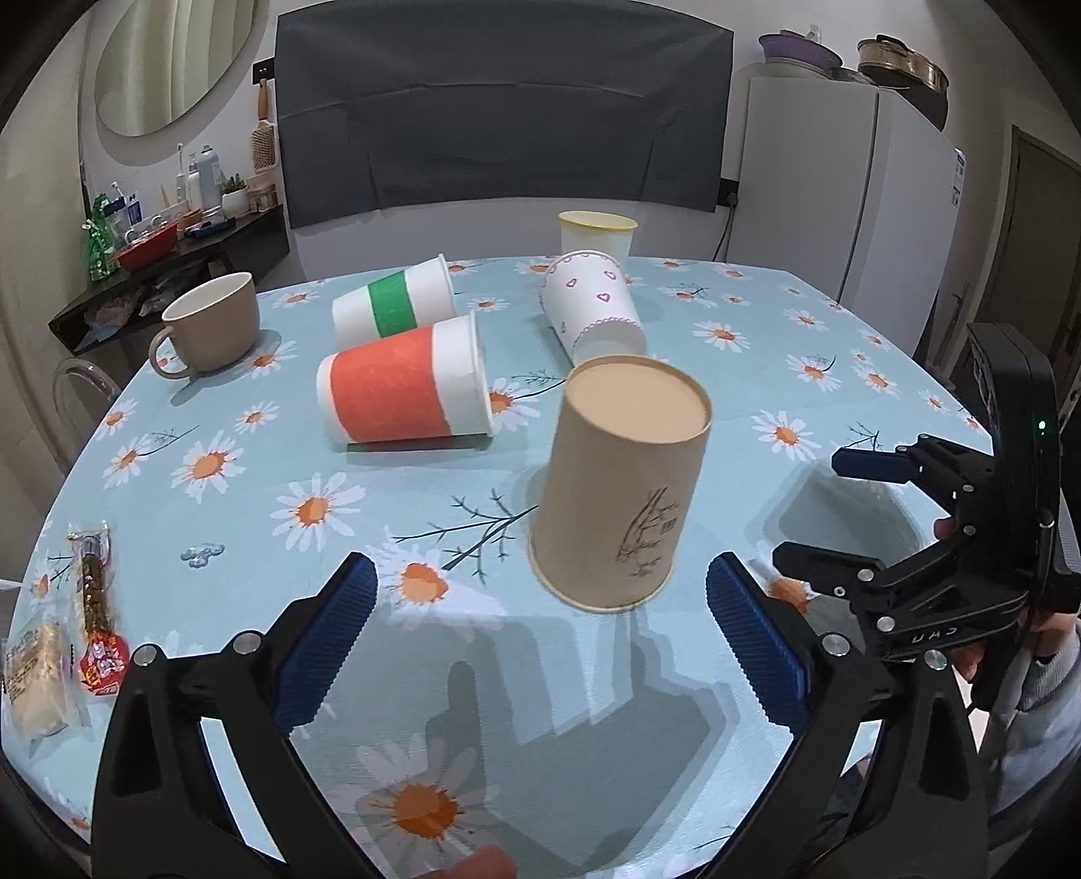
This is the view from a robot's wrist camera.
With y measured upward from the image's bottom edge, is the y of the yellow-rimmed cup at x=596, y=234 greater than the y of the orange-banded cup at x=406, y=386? yes
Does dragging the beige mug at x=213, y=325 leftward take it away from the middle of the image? yes
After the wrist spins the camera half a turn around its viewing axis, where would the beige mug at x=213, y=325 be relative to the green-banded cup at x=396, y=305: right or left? right
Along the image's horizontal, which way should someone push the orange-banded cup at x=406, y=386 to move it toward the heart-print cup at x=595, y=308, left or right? right
